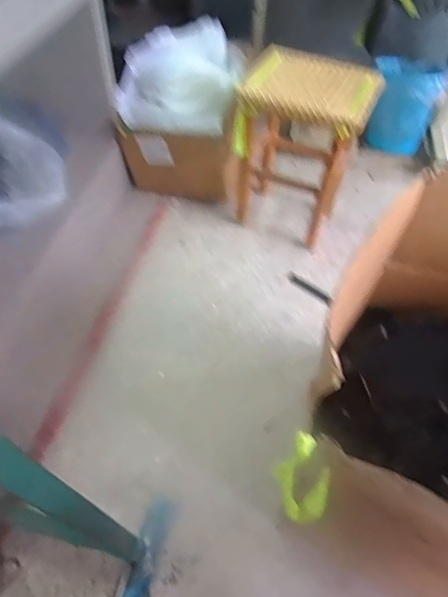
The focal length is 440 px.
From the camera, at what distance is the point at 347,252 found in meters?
1.552

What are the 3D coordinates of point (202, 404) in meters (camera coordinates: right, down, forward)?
(-0.056, 0.273, 1.141)

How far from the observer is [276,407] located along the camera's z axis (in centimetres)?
113.7

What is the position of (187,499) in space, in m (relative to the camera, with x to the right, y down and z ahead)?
(-0.084, 0.462, 1.016)

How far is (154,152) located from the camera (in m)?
1.494

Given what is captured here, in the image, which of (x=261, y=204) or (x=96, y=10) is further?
(x=261, y=204)

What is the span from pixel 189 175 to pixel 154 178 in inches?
5.45

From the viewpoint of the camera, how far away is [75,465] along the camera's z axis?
1.063 m

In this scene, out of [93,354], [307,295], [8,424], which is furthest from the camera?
[307,295]

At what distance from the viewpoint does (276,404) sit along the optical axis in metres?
1.143

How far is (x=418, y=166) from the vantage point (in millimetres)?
1854

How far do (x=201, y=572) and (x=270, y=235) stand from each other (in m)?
1.031

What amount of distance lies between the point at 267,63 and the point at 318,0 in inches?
32.22

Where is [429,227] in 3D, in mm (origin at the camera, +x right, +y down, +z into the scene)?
(390, -135, 837)

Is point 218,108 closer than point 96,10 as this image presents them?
No

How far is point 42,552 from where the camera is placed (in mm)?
919

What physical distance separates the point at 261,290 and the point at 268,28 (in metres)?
1.511

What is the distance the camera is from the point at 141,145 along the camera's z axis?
4.882 feet

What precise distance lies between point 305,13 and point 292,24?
10.5 centimetres

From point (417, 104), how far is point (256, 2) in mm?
743

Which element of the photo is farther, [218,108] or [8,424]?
[218,108]

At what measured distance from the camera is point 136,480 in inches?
41.20

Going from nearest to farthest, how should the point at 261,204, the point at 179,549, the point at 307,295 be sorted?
the point at 179,549 < the point at 307,295 < the point at 261,204
